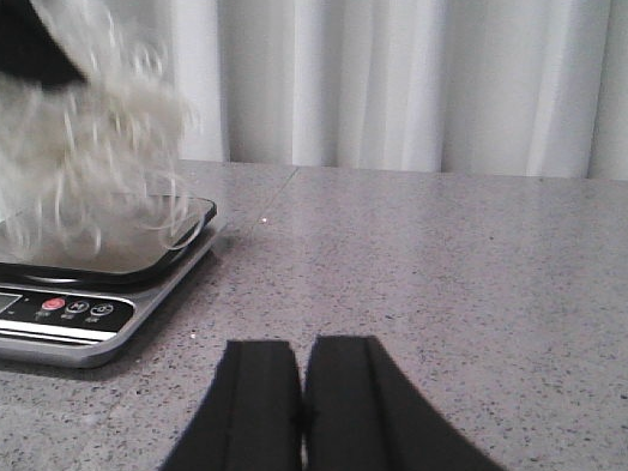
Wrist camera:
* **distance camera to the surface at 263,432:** 8 centimetres
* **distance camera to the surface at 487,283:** 43 centimetres
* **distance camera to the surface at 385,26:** 68 centimetres
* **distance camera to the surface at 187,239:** 40 centimetres
